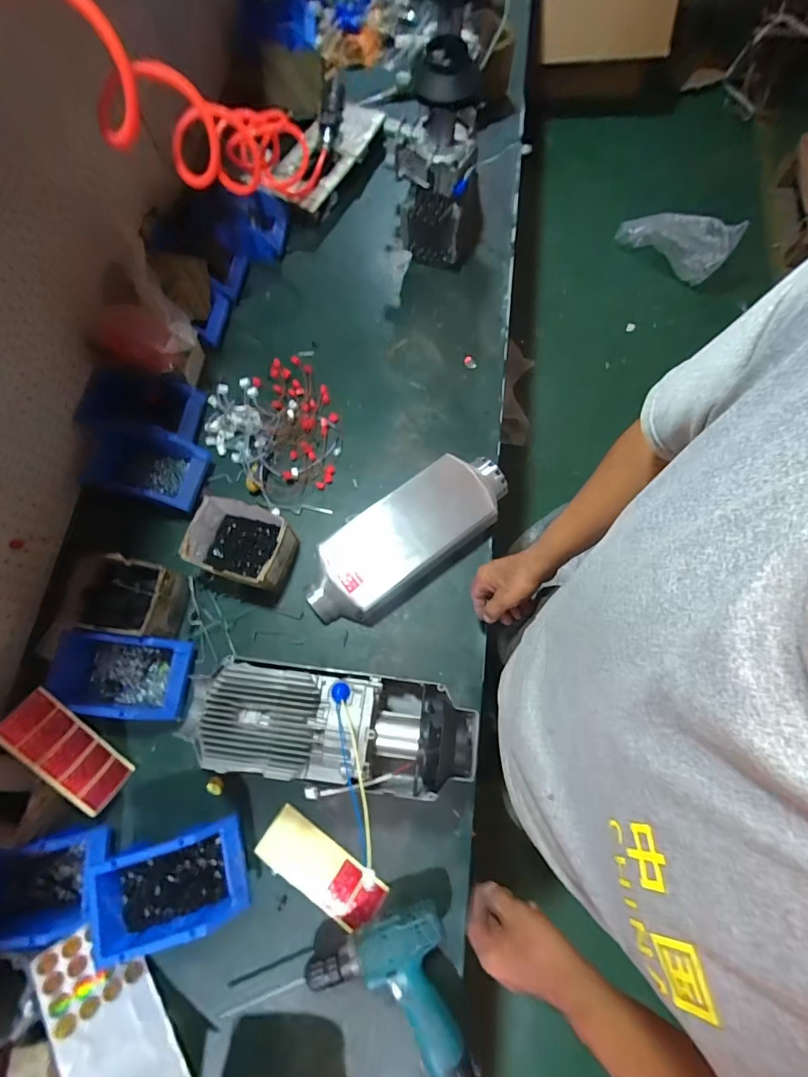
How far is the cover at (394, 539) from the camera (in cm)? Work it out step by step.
Endpoints: (313, 612), (497, 464)
Actual span ≈ 39.3 cm
Span in pixels = √((497 - 313)² + (612 - 464)²) = 236 px
Focal length ≈ 450 px
Depth = focal length × actual span / span in pixels = 450 × 39.3 / 236 = 74.9 cm
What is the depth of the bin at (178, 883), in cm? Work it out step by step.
Endpoints: (87, 922), (246, 867)
Actual span ≈ 23.0 cm
Span in pixels = √((246 - 87)² + (922 - 867)²) = 168 px
Depth = focal length × actual span / span in pixels = 450 × 23.0 / 168 = 61.6 cm
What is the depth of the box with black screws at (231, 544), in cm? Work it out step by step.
Endpoints: (188, 525), (294, 560)
Actual span ≈ 18.4 cm
Span in pixels = √((294 - 188)² + (560 - 525)²) = 112 px
Depth = focal length × actual span / span in pixels = 450 × 18.4 / 112 = 73.9 cm
